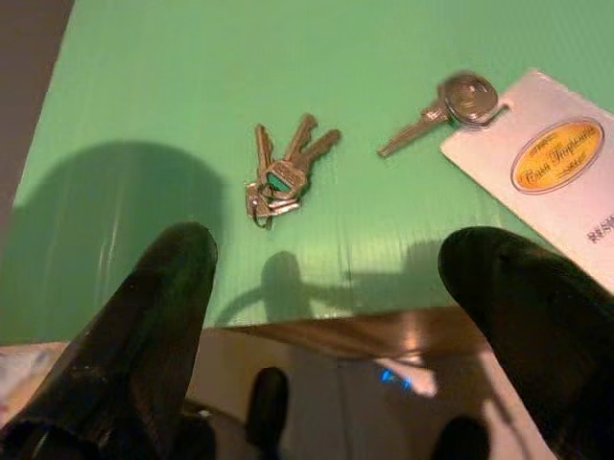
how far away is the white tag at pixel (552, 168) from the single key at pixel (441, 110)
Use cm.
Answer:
5.2 centimetres
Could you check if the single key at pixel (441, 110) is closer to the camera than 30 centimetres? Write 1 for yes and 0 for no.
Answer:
1
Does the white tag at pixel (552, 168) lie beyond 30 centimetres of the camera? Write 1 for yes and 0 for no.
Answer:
0
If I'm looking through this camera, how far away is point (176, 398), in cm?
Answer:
7.5 centimetres
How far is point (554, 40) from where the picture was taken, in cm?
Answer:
17.5 centimetres
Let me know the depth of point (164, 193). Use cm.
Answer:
21.3 centimetres
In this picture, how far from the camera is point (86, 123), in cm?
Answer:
26.8 centimetres
